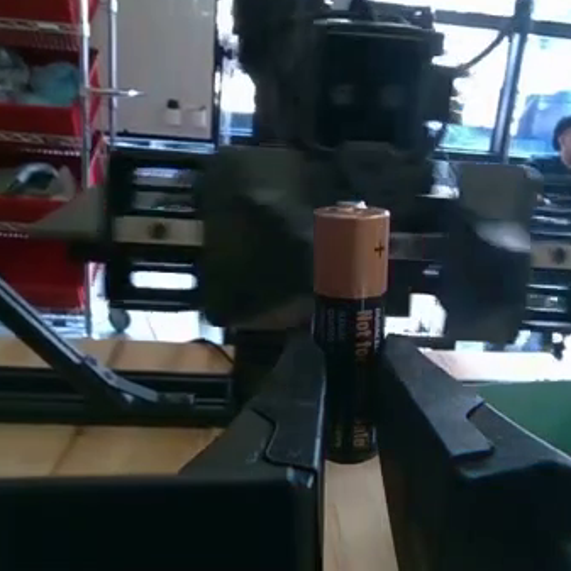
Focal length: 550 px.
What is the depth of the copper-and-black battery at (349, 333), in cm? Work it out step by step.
Actual size ~ 1.3 cm
Edges: (312, 333), (383, 334)
Size in the image = sqrt((383 - 312)**2 + (334 - 333)**2) = 71 px
Depth = focal length * actual size / size in the image = 550 * 1.3 / 71 = 10.1 cm
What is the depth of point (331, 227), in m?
0.096
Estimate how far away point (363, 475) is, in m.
0.479
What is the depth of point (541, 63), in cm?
335.9
